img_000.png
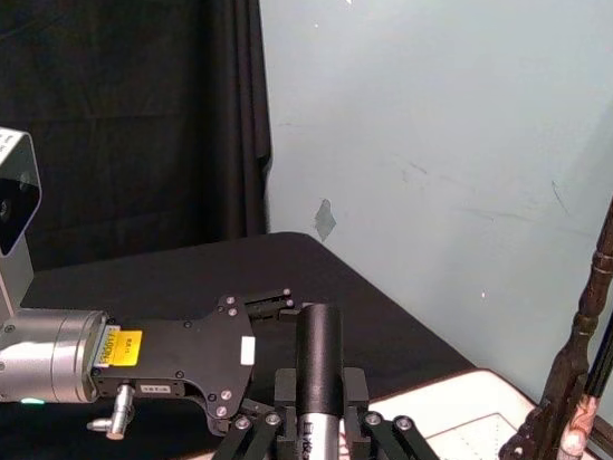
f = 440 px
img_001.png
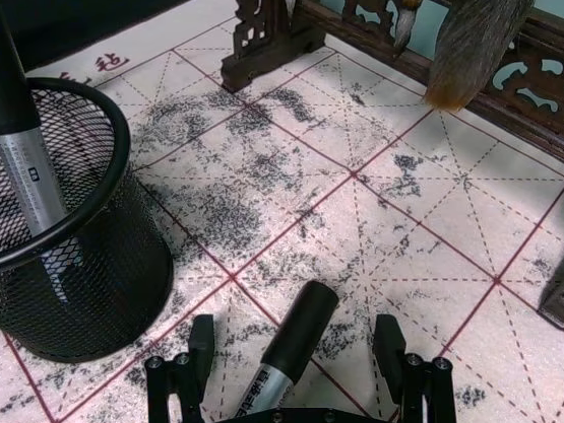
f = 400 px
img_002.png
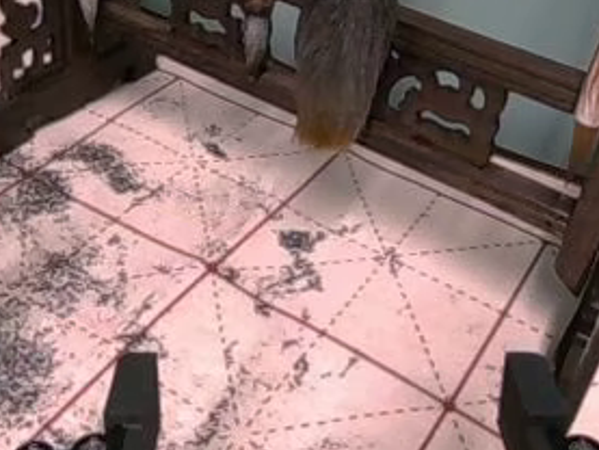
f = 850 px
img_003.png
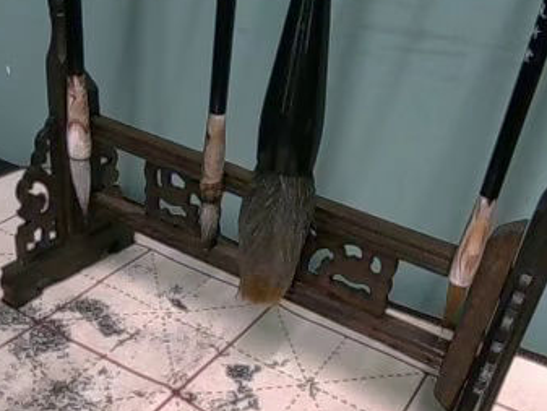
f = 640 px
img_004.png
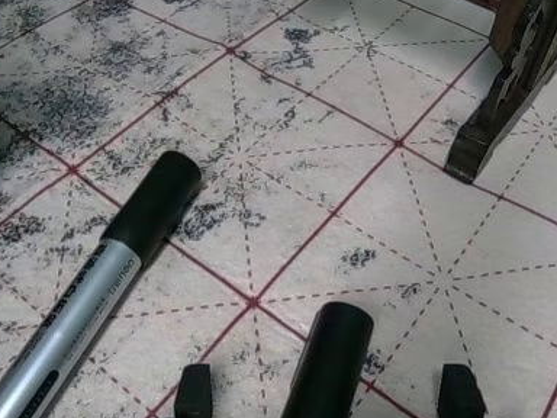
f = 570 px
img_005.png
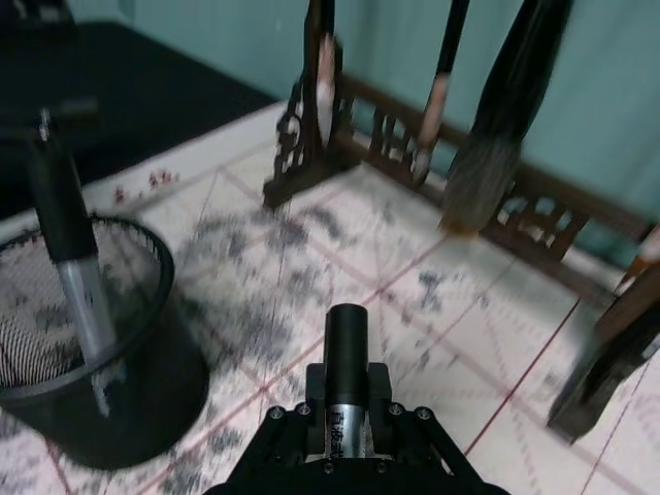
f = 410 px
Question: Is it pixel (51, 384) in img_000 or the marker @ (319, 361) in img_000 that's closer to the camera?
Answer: the marker @ (319, 361) in img_000

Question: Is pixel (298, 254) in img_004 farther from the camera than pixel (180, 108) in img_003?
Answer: no

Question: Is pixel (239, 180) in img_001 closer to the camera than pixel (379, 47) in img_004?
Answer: yes

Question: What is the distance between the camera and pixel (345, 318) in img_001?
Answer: 20.1 centimetres

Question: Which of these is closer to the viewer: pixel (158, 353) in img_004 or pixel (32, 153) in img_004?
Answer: pixel (158, 353) in img_004

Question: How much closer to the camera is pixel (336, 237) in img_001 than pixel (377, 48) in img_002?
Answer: 3.8 centimetres

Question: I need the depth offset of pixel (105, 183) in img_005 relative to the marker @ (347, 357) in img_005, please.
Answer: 20.7 centimetres

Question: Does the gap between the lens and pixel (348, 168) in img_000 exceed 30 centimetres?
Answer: yes

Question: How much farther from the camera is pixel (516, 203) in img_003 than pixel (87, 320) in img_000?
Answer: 9.4 centimetres

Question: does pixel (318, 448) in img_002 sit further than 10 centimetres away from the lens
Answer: yes

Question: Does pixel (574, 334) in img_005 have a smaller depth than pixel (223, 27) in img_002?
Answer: yes

